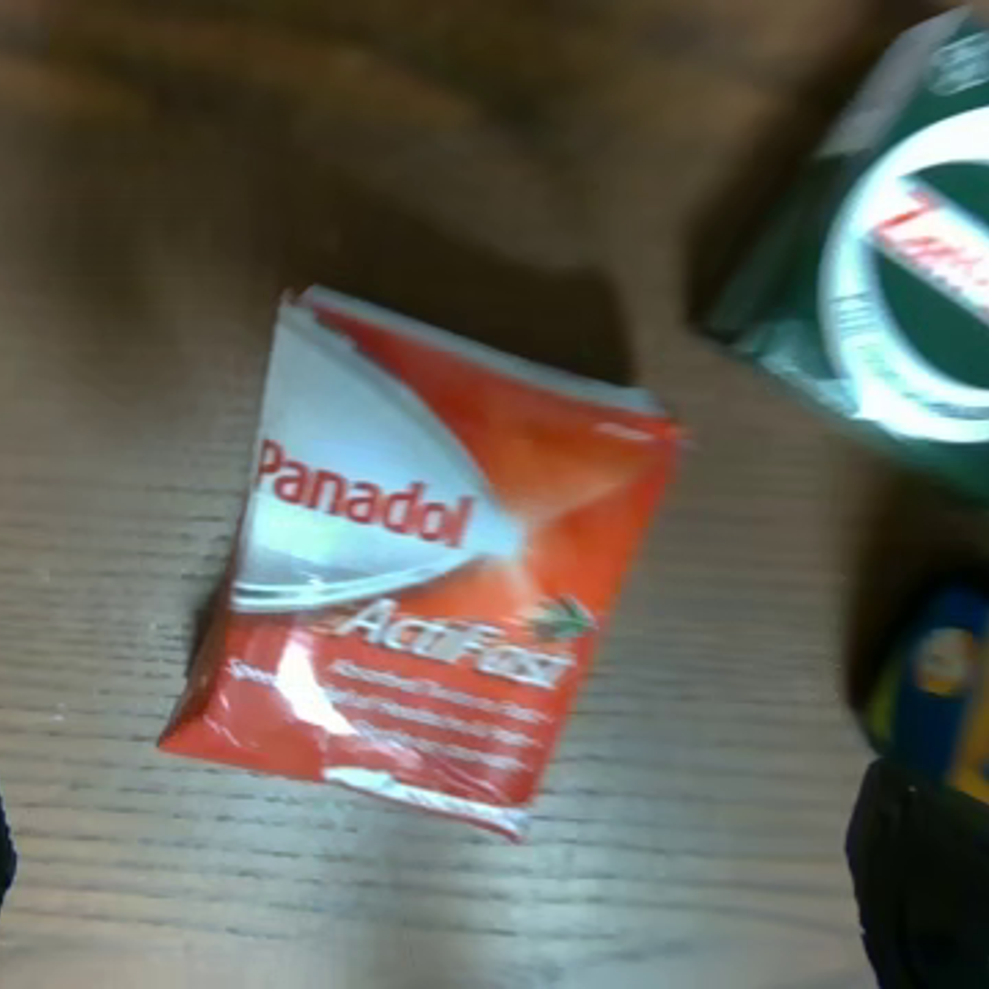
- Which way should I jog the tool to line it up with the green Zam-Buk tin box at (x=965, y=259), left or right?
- Going by the photo, right.
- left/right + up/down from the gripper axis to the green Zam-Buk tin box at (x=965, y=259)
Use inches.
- It's 3.8 inches right and 1.7 inches up in the gripper's frame.
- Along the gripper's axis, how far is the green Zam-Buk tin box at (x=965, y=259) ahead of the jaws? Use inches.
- 3.3 inches or so.
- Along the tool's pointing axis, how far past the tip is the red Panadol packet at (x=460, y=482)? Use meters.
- 0.062 meters in the pointing direction.
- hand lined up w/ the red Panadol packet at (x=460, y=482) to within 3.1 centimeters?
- yes
